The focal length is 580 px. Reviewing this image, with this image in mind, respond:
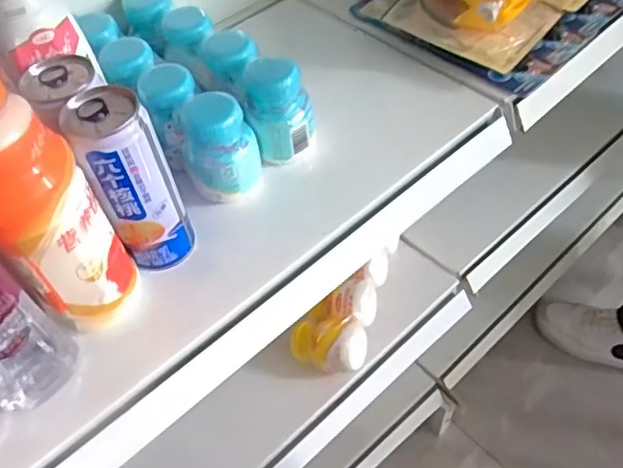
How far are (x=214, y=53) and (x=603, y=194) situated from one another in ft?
2.983

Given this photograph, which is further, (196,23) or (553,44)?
(553,44)

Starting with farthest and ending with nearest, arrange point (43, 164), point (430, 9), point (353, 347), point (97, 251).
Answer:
point (353, 347), point (430, 9), point (97, 251), point (43, 164)

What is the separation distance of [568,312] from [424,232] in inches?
13.44

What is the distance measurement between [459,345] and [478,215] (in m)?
0.223

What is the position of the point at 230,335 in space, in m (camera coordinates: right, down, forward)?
(-0.063, 0.079, 0.456)

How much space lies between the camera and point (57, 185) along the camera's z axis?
32.6 cm

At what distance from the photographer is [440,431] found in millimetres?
1032

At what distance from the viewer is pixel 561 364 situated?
3.670ft

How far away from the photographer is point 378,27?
1.919 ft

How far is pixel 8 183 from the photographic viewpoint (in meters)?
0.311

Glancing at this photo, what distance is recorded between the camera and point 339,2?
636 millimetres

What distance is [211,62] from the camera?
475 mm

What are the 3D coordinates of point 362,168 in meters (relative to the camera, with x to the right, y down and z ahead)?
(0.047, -0.061, 0.549)

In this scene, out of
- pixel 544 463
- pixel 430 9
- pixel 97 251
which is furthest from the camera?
pixel 544 463

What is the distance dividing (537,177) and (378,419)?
0.467m

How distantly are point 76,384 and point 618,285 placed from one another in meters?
1.192

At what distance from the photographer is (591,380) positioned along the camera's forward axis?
108.5 centimetres

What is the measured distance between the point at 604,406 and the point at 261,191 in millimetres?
883

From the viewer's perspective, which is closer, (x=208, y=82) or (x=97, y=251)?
(x=97, y=251)

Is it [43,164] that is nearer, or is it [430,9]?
[43,164]

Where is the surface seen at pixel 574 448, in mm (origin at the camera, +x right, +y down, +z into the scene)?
(462, 377, 1030)

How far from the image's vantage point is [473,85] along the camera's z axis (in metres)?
0.530
